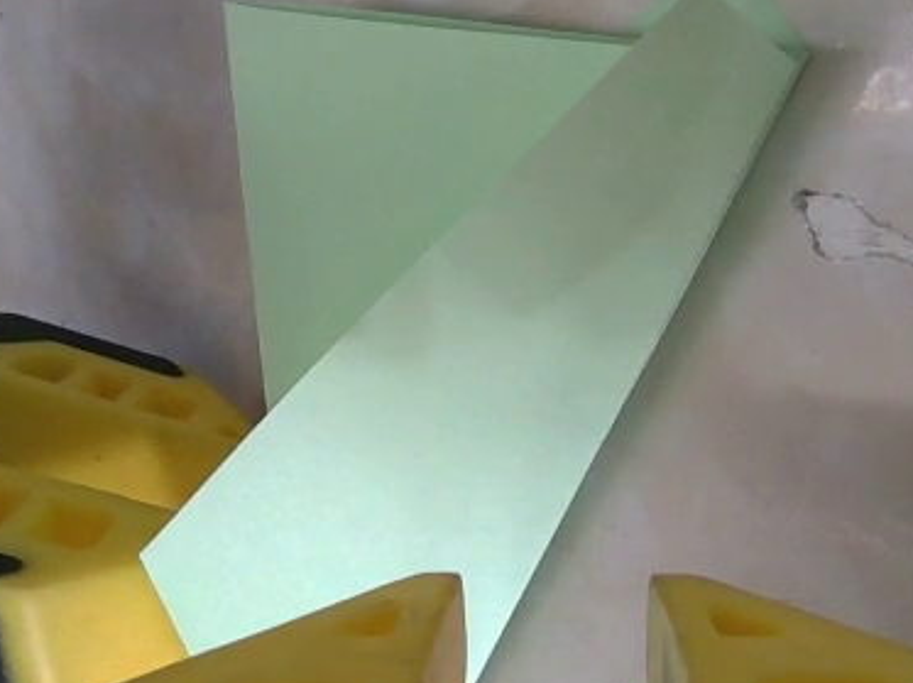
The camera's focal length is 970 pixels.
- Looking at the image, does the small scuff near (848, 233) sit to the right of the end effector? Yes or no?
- Yes.
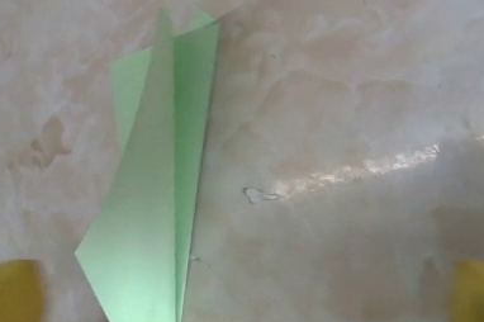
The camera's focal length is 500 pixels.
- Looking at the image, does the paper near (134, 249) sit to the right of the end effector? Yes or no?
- No.
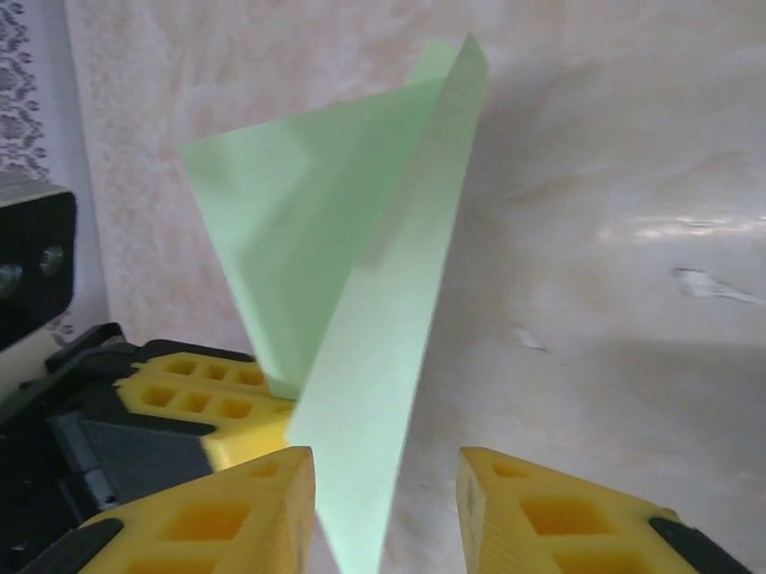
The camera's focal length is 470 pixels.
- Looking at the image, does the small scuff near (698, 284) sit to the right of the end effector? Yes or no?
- Yes.
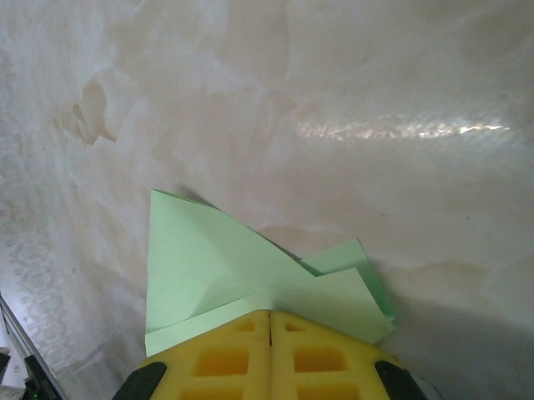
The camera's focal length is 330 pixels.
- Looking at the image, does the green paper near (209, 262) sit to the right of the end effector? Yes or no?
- No.
